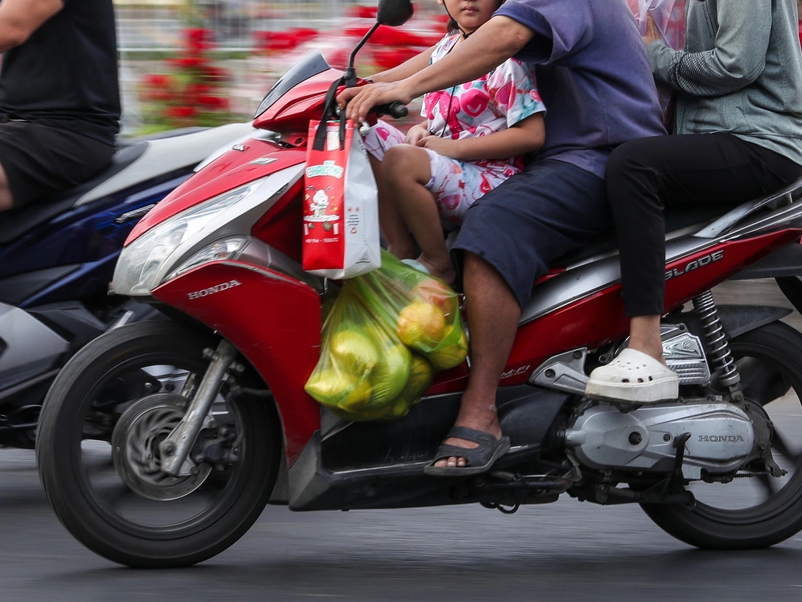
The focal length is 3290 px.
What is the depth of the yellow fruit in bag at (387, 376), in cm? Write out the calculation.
Opposite edges: (399, 341), (374, 411)
True span ≈ 17.2 cm
Span in the image = √((399 - 374)² + (411 - 341)²) = 74 px
Distance = focal length × true span / span in the image = 3290 × 17.2 / 74 = 764.7 cm
